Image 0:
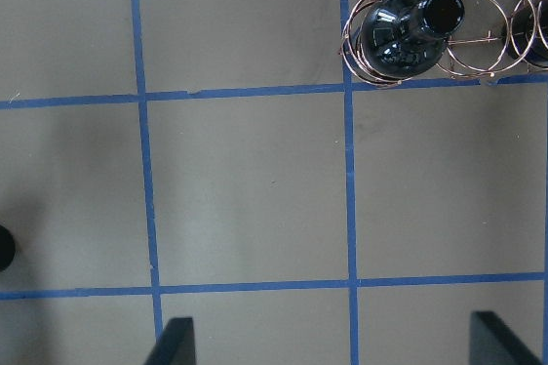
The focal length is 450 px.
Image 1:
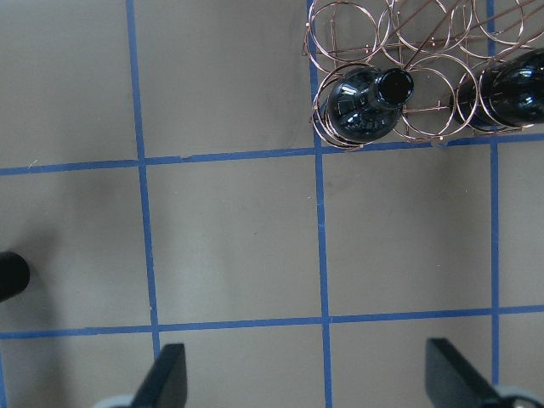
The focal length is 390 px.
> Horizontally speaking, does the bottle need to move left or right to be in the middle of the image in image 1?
Left.
